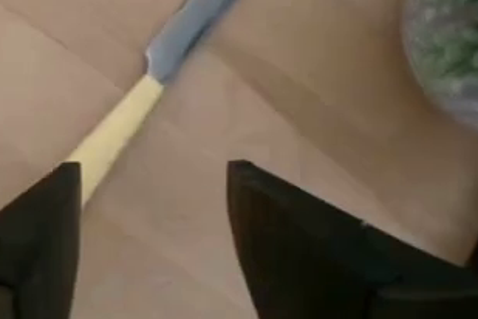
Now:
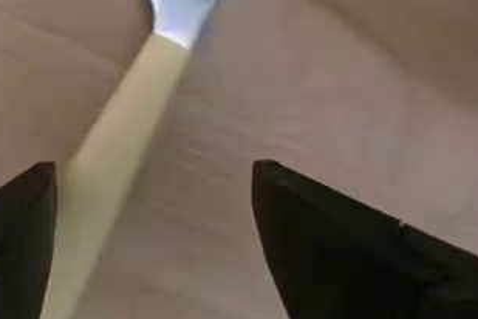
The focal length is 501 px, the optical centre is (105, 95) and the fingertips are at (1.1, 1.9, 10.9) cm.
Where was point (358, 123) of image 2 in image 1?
[267, 157]
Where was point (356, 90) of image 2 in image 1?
[265, 136]
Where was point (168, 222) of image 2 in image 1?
[139, 191]
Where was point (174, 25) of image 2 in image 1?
[157, 74]
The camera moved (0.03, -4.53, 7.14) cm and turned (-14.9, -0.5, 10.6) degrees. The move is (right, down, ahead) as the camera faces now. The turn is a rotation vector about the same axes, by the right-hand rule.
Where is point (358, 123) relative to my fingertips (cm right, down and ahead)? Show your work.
Match in image 1: (267, 157)
Lens distortion: small
With the camera's turn undone = (267, 157) rotated by (14.9, 0.5, -10.6) degrees = (270, -5)
Parallax in y = -5 - 123 = -128 px
Pixels from centre = -5 - 95 = -100 px
Depth = (focal length * move down - pixels from centre * move ahead) / parallax = (501 * (-4.53) - (-100) * 7.14) / (-128) = (-2269.53 - (-714)) / (-128) = -1555.53 / (-128) = 12.2 cm
Right of the camera = (x - centre x) * depth / focal length = (358 - 105) * 12.2 / 501 = 6.2 cm
Down from the camera = (y - centre y) * depth / focal length = (123 - 95) * 12.2 / 501 = 0.7 cm
Offset = (right, down, depth) - fingertips = (6.2, 0.7, 12.2) - (1.1, 1.9, 10.9) = (5.1, -1.2, 1.3) cm
Between the fingers? no
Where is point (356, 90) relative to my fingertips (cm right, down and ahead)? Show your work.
Match in image 1: (265, 136)
Lens distortion: small
With the camera's turn undone = (265, 136) rotated by (14.9, 0.5, -10.6) degrees = (266, -26)
Parallax in y = -26 - 90 = -116 px
Pixels from centre = -26 - 95 = -121 px
Depth = (focal length * move down - pixels from centre * move ahead) / parallax = (501 * (-4.53) - (-121) * 7.14) / (-116) = (-2269.53 - (-863.94)) / (-116) = -1405.59 / (-116) = 12.1 cm
Right of the camera = (x - centre x) * depth / focal length = (356 - 105) * 12.1 / 501 = 6.1 cm
Down from the camera = (y - centre y) * depth / focal length = (90 - 95) * 12.1 / 501 = -0.1 cm
Offset = (right, down, depth) - fingertips = (6.1, -0.1, 12.1) - (1.1, 1.9, 10.9) = (5.0, -2.0, 1.2) cm
Between the fingers? no
